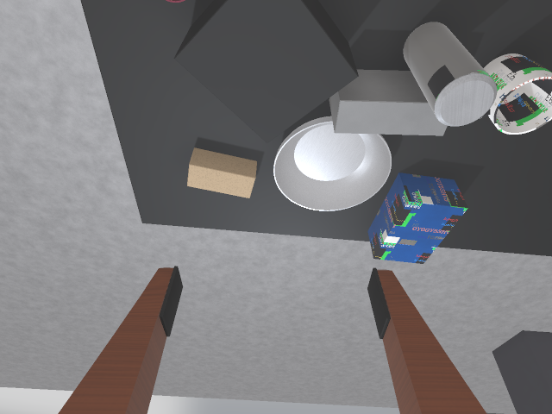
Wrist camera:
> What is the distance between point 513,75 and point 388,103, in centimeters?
14
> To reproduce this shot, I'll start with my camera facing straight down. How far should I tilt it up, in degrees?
46
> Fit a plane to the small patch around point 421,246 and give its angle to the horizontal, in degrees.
0
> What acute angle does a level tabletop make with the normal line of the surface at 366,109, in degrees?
90
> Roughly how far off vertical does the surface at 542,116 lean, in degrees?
1
